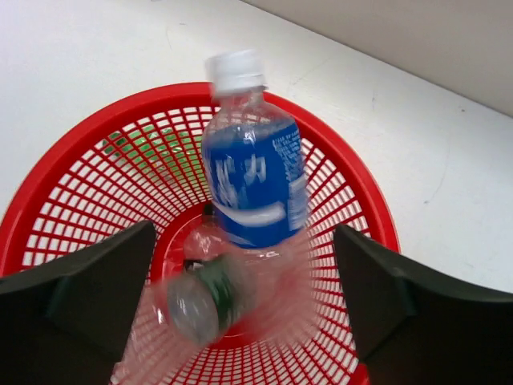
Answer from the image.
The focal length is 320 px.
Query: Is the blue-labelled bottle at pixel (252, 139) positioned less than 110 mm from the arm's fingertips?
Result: Yep.
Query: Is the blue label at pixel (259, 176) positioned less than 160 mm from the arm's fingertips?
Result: Yep.
